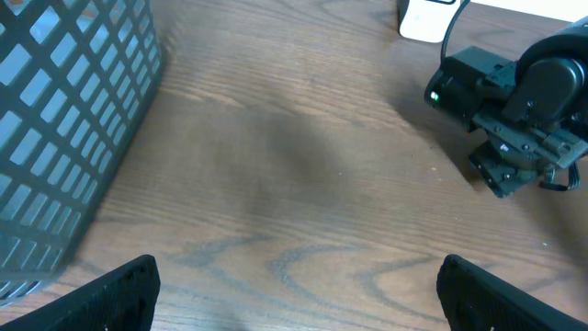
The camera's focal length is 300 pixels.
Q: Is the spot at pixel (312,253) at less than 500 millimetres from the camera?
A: Yes
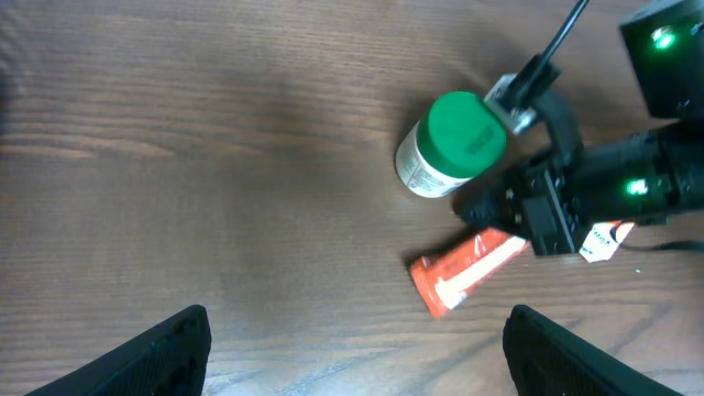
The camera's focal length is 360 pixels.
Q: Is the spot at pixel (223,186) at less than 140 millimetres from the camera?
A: No
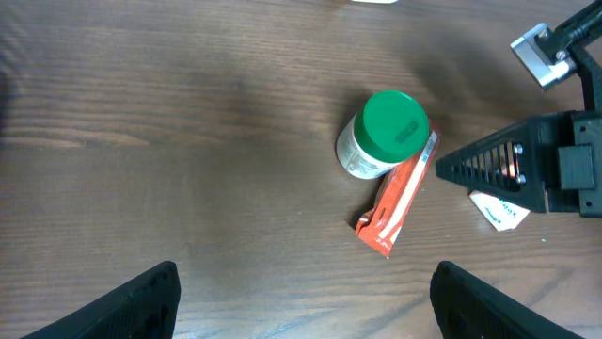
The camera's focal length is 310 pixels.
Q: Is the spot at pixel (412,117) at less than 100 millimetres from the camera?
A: No
